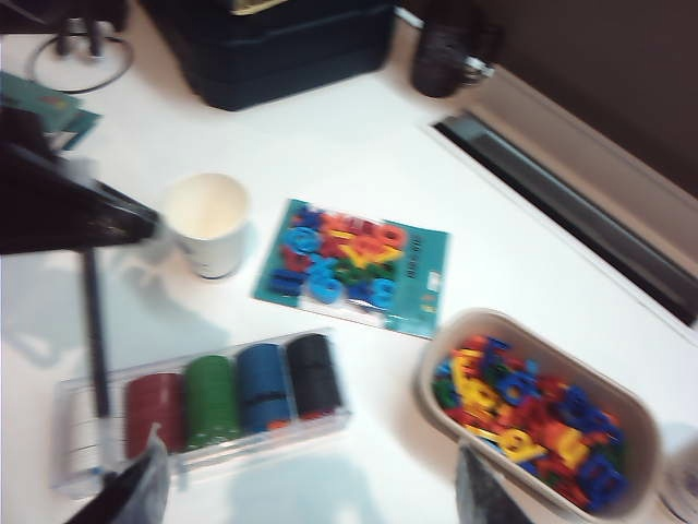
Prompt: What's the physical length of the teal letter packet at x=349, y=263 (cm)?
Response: I'd guess 17.4 cm.

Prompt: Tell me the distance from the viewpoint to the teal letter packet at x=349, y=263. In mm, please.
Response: That's 484 mm.

